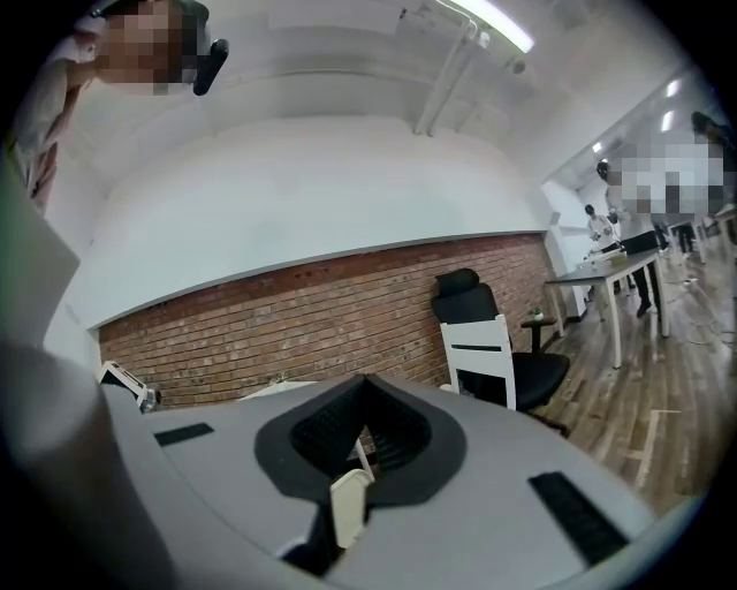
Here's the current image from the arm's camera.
1. Give me the depth of the brick wall seen at column 288, row 323. Answer in cm. Answer in JSON.
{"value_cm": 100}
2. If I'm looking through this camera, how far away is the point at column 432, row 150? Answer in cm. Answer in JSON.
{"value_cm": 144}
3. Work out how much farther the point at column 521, row 242 lies from the camera than the point at column 397, row 348 does. Answer in cm. Answer in JSON.
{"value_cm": 54}
4. How far away from the viewer does the point at column 245, row 212 sit? Answer in cm. Answer in JSON.
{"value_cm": 93}
5. What's the depth to the point at column 422, row 220? Answer in cm. Answer in JSON.
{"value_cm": 119}
6. Tell me the distance from the camera to the point at column 379, row 330. Answer in cm. Answer in JSON.
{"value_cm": 111}
7. I'm wondering how far the brick wall seen at column 288, row 323 is from the point at column 521, row 242. Answer in cm. Answer in JSON.
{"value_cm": 253}
